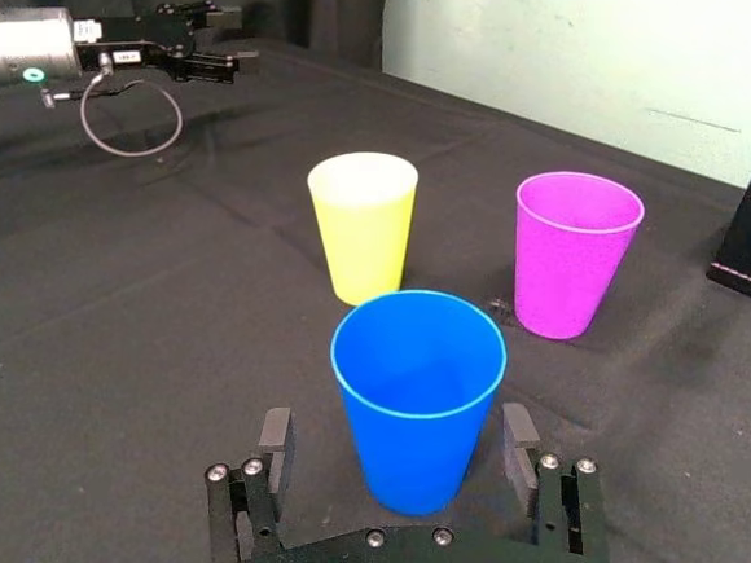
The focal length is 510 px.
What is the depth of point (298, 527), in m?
0.216
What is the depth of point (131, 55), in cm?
43.6
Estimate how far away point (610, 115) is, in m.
0.765
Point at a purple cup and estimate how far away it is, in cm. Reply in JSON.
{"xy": [567, 281], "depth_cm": 26.7}
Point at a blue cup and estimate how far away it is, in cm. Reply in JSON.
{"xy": [417, 356], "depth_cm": 22.9}
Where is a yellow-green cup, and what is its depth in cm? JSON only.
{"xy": [363, 193], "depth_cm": 33.0}
